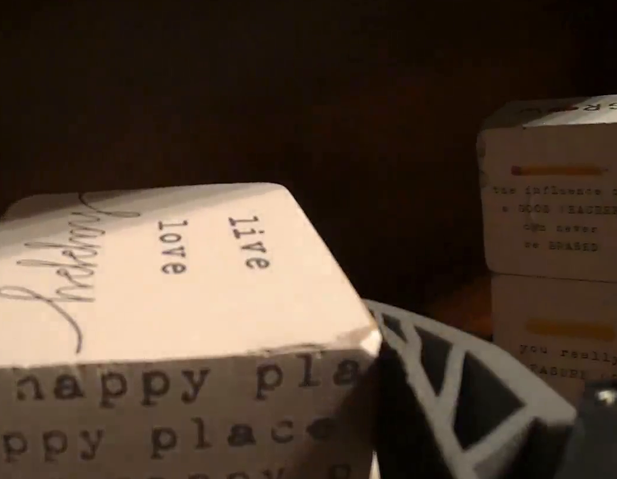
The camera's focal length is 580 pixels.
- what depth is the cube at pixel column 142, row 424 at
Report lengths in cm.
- 8.8 cm
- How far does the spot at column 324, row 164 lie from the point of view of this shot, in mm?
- 438 mm
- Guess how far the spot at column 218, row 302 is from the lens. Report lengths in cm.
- 9.9 cm
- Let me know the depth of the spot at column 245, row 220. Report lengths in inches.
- 5.0 in
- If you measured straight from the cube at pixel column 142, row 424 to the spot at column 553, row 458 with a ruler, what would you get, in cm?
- 5.6 cm
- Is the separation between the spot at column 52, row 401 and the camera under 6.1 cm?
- nope
